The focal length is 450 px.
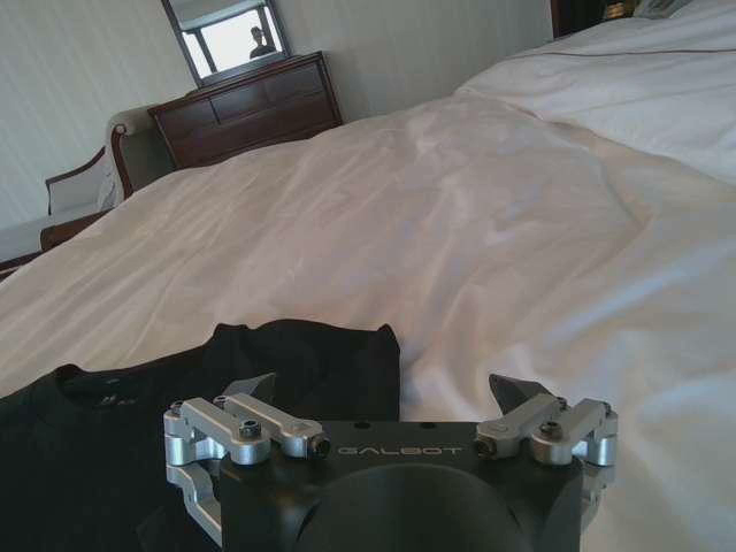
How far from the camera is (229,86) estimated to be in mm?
2766

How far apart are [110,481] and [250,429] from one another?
250 mm

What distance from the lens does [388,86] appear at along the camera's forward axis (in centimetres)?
323.5

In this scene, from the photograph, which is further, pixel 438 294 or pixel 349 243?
pixel 349 243

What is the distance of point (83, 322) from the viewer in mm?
576

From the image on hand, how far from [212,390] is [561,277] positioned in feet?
0.980

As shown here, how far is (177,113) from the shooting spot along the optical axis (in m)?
2.831

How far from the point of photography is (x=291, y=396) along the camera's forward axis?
340 mm

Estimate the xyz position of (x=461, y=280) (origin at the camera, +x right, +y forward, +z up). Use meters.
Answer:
(0.093, 0.424, 0.000)

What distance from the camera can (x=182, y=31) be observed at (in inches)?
118.18

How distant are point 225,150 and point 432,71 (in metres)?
1.554

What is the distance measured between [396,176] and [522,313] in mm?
450

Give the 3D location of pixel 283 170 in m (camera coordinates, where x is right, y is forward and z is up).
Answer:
(-0.186, 1.059, 0.258)

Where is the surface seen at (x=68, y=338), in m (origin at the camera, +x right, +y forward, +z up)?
(-0.360, 0.547, -0.071)

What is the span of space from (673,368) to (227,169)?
1.205m

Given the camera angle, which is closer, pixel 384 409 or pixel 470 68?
pixel 384 409

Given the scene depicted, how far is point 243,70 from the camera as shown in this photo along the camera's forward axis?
122.78 inches

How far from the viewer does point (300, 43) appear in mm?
3093

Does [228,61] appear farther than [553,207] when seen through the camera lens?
Yes

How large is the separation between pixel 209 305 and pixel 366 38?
309.2 cm

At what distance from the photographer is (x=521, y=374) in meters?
0.291

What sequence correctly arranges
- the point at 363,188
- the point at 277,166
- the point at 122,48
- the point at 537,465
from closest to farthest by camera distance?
the point at 537,465
the point at 363,188
the point at 277,166
the point at 122,48

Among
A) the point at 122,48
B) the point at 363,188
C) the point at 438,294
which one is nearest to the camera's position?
the point at 438,294
